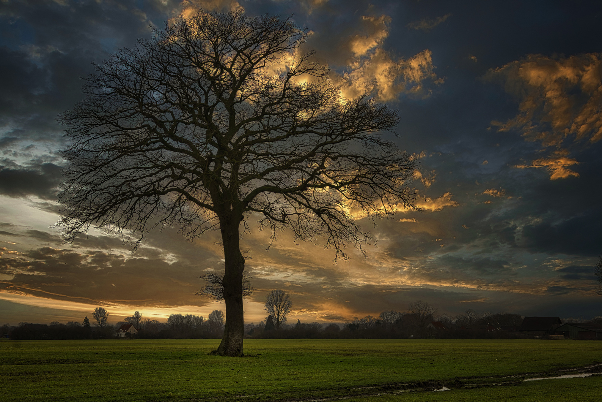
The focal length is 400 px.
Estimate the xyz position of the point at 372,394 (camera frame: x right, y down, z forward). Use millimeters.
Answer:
(1905, 5127, 10583)

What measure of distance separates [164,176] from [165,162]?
75 cm

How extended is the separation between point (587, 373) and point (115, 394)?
18.7m

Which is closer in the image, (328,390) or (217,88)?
(328,390)

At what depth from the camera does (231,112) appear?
2036 centimetres

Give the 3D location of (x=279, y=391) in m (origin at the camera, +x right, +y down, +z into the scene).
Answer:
(-0.57, 5.04, 10.57)

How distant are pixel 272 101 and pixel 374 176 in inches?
244

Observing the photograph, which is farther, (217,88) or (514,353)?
(514,353)

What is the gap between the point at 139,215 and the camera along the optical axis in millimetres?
19179

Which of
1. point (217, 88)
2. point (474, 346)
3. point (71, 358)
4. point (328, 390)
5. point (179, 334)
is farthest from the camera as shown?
point (179, 334)

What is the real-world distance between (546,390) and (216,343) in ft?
126

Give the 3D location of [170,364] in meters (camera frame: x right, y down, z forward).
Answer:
(-5.05, 6.31, 15.31)

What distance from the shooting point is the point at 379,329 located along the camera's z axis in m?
77.7

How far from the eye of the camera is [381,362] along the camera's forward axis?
19313 millimetres

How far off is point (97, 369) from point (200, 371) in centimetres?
358

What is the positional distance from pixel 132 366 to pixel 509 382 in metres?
13.4

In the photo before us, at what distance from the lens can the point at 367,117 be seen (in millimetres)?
18214

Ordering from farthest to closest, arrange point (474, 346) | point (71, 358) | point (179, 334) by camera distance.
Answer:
point (179, 334)
point (474, 346)
point (71, 358)

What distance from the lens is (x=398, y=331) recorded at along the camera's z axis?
79.6 metres

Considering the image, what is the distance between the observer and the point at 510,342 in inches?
2116

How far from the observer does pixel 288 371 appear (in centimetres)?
1460

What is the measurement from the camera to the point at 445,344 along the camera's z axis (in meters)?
47.0

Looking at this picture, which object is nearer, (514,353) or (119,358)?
(119,358)
